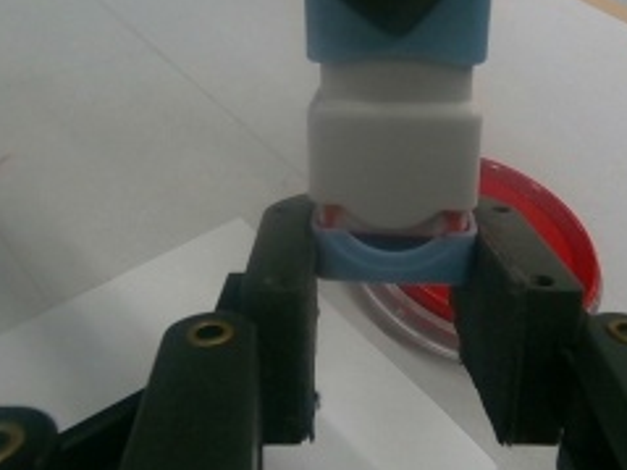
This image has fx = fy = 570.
Query: What's the distance from my viewpoint to the surface at 237,311?
[A] 29.0 centimetres [B] 58.0 centimetres [C] 7.3 centimetres [D] 14.5 centimetres
Result: [C] 7.3 centimetres
Query: Which is nearer to us in this shot, the surface at 226,258 or the surface at 554,374?
[A] the surface at 554,374 [B] the surface at 226,258
Result: [A] the surface at 554,374
Query: Between the surface at 226,258 and the surface at 74,171, what's the distance?
[A] 2.3 centimetres [B] 3.7 centimetres [C] 5.9 centimetres [D] 9.4 centimetres
Result: [C] 5.9 centimetres
Query: Which of the surface at 371,455 and the surface at 373,53 is at the front, depth-wise?
[A] the surface at 371,455 [B] the surface at 373,53
Result: [B] the surface at 373,53
Query: Is the surface at 407,132 or is the surface at 74,171 the farther one from the camera?
[A] the surface at 74,171 [B] the surface at 407,132
Result: [A] the surface at 74,171
Query: I'd like to know the distance between the surface at 407,132 and the surface at 373,53.
Result: 1.2 centimetres
